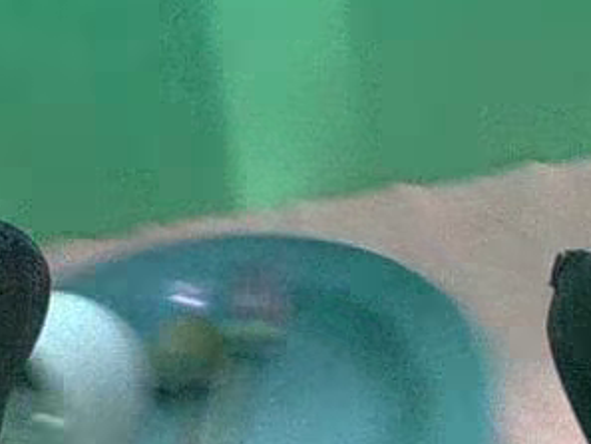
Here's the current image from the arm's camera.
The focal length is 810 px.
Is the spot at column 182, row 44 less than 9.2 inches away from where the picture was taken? no
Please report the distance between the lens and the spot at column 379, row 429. 12.3 inches
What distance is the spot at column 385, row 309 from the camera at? 14.2 inches
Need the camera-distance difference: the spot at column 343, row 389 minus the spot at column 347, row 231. -5.3 inches
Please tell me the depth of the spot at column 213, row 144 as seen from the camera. 19.0 inches
